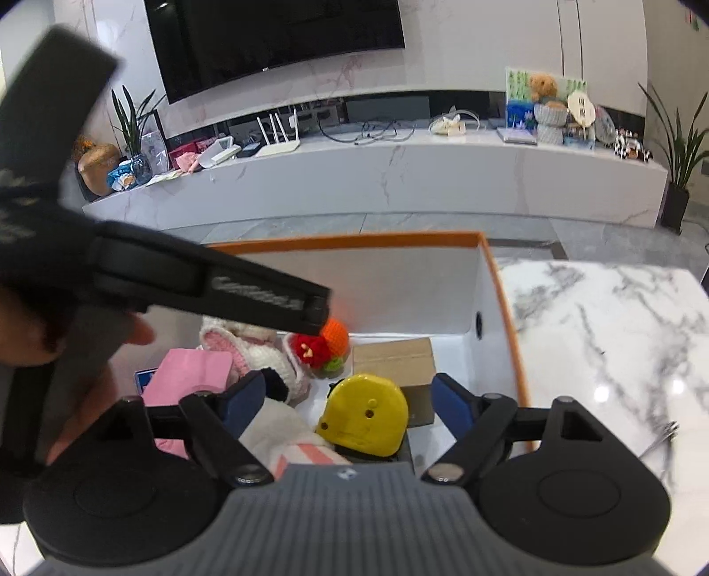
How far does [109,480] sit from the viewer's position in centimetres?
4.4

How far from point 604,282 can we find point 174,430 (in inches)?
20.46

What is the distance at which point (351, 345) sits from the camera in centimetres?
33.9

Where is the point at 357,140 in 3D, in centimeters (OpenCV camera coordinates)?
(-0.9, -76.8, 137.9)

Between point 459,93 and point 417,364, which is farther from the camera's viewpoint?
point 459,93

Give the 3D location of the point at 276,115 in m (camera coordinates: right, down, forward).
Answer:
(-0.428, -0.983, 1.444)

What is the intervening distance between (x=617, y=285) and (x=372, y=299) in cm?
37.7

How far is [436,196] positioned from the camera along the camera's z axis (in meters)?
1.40

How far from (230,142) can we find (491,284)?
1730mm

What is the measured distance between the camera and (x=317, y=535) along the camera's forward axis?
0.04 meters

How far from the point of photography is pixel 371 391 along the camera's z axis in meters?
0.21

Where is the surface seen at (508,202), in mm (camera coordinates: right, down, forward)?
(680, -474, 1332)

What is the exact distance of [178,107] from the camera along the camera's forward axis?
144.3 centimetres

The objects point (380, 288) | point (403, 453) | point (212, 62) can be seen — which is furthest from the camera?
point (212, 62)

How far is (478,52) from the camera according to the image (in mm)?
1099

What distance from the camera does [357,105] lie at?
1463 millimetres

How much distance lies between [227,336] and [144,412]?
20.5 cm

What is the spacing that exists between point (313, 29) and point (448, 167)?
905 mm

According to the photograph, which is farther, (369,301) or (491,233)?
(491,233)

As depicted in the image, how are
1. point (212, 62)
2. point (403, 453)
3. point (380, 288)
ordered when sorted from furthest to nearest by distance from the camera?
point (212, 62), point (380, 288), point (403, 453)

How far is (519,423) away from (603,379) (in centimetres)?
28.5

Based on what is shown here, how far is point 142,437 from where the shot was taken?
0.06m

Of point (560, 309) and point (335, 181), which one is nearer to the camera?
point (560, 309)
